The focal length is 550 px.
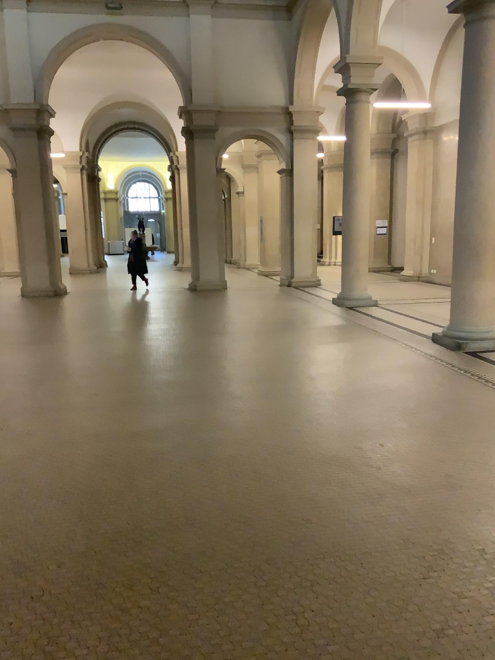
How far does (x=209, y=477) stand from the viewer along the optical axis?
3.49 meters

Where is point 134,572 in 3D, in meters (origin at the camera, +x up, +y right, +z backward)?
(-1.15, -0.52, -2.54)

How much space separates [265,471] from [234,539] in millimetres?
790

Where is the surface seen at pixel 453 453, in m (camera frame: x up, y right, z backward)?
(-0.90, 1.42, -3.77)

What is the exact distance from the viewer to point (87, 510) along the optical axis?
10.2 ft

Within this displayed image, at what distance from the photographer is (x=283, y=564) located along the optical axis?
8.44 ft

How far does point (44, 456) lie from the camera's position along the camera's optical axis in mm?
3861

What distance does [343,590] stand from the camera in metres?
2.38

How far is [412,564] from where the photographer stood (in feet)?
8.38

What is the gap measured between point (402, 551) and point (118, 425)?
2.52 metres

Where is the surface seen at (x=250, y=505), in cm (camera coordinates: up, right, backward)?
(-104, 2, -312)

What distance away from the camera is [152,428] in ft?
14.3

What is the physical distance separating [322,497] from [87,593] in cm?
140

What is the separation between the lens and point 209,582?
2455 mm

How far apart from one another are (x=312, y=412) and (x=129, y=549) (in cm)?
224

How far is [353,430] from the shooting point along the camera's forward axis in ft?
13.8
